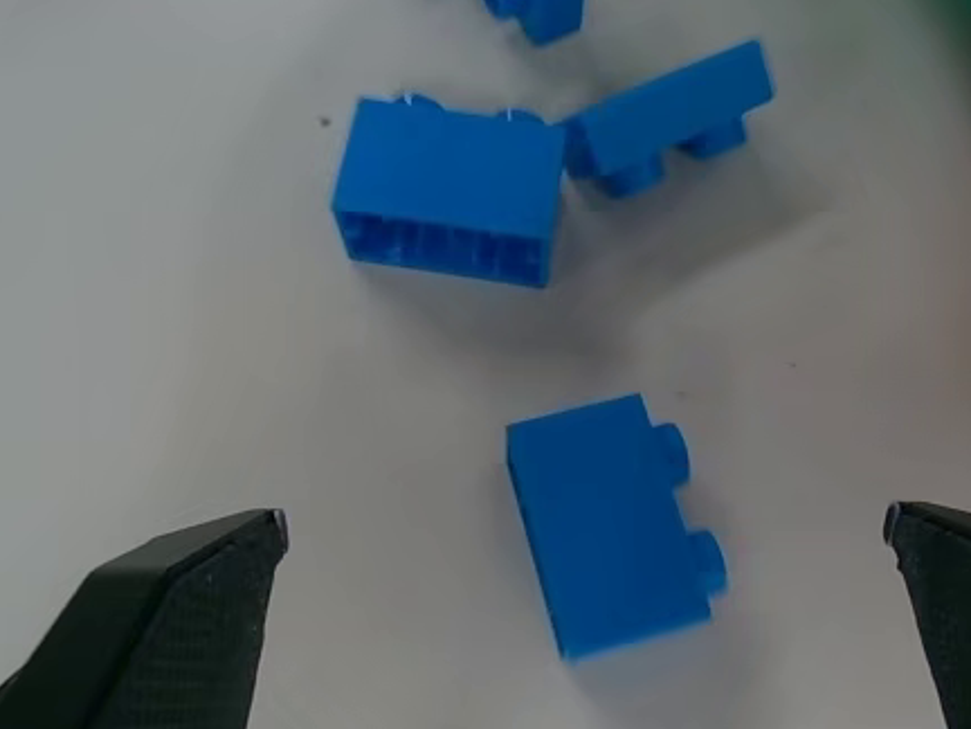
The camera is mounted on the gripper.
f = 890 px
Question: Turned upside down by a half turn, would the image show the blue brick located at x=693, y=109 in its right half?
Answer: no

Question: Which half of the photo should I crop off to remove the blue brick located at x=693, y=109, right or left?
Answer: right

